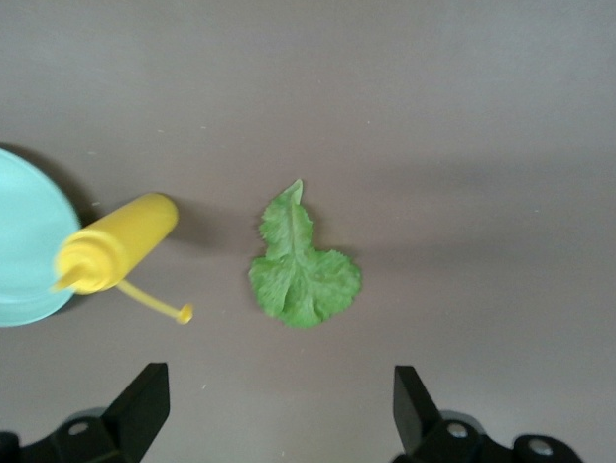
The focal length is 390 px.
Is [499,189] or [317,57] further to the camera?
[499,189]

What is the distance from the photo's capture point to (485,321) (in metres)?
0.461

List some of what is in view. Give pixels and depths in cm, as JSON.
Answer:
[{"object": "ruffled green lettuce leaf", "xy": [299, 267], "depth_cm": 41.9}]

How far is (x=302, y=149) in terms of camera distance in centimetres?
39.1

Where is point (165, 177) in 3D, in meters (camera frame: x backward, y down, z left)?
(-0.396, -0.056, 0.147)

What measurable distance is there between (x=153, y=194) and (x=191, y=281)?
0.351ft

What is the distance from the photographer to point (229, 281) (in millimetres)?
435

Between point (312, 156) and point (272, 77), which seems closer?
point (272, 77)

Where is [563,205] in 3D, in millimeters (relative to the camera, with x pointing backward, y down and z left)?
(-417, -29, -281)

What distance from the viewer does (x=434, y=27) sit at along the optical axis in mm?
359

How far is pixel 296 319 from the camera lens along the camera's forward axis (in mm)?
441

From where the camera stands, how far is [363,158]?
0.395 metres

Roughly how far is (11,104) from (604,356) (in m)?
0.729

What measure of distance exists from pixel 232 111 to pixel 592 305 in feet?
1.553

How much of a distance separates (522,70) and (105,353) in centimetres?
55.5

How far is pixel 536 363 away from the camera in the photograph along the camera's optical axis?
0.482m

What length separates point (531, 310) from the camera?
0.457 metres

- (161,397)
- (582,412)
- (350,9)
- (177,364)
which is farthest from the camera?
(582,412)
